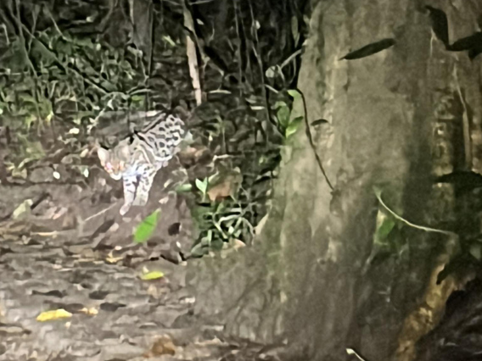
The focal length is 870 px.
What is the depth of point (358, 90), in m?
2.438
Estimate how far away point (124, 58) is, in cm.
243.3
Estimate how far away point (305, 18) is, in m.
2.415
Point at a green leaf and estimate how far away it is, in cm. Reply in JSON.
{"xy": [370, 49], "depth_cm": 241.9}
